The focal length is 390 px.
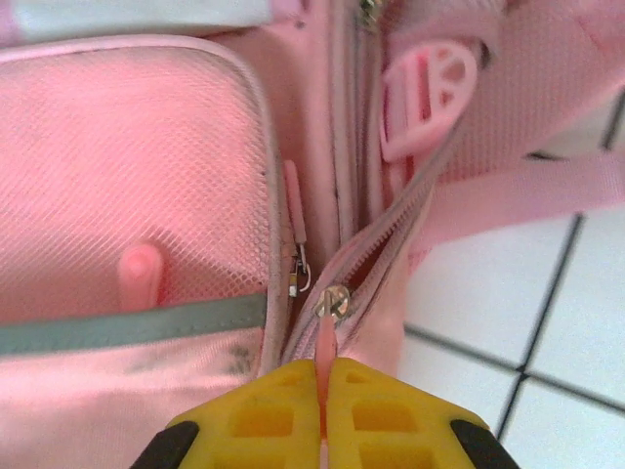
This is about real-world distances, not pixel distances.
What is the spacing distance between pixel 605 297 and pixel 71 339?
0.226m

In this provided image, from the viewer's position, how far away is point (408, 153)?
0.151 metres

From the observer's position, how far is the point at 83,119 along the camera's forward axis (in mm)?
145

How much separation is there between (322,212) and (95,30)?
115mm

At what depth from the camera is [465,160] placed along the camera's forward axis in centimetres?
17.7

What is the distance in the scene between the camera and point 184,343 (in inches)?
5.19

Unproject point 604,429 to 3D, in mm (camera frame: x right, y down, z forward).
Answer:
(137, 89, 179)

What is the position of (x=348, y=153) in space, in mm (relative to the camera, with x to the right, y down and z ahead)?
(14, -32, 145)

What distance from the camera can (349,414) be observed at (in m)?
0.066

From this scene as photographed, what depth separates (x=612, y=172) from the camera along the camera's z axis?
175 millimetres

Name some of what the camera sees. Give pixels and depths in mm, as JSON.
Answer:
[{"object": "metal slider", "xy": [335, 301], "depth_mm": 126}]

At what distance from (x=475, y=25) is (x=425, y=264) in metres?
0.103

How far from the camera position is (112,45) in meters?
0.143

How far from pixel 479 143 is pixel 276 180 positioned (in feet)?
0.330

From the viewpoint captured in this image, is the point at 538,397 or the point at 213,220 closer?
the point at 213,220

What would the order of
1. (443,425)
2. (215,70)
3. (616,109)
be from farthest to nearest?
1. (616,109)
2. (215,70)
3. (443,425)

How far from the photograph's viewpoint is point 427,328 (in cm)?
18.8

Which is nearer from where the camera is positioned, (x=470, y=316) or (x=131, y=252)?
(x=131, y=252)
